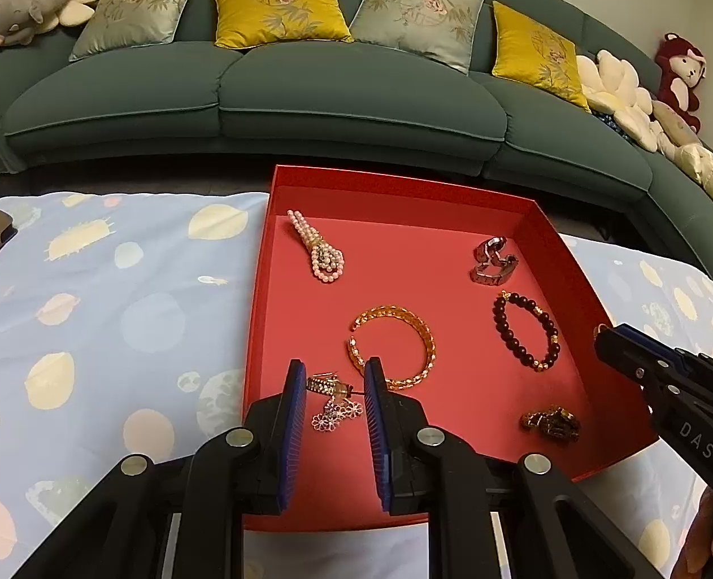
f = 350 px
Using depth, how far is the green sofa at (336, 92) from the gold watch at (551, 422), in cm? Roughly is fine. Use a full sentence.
The estimated distance from the gold watch at (551, 422) to the green sofa at (336, 92) is 74 cm.

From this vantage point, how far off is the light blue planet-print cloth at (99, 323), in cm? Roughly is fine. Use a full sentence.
The light blue planet-print cloth at (99, 323) has a depth from the camera of 19 cm.

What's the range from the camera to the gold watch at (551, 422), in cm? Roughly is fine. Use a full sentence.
The distance between the lens and the gold watch at (551, 422) is 19 cm.

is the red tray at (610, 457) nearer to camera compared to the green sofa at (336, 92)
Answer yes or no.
Yes

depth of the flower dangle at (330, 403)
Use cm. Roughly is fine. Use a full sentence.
The flower dangle at (330, 403) lies at roughly 19 cm from the camera.

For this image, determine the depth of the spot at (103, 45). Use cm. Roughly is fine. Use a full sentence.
The distance between the lens and the spot at (103, 45) is 69 cm.

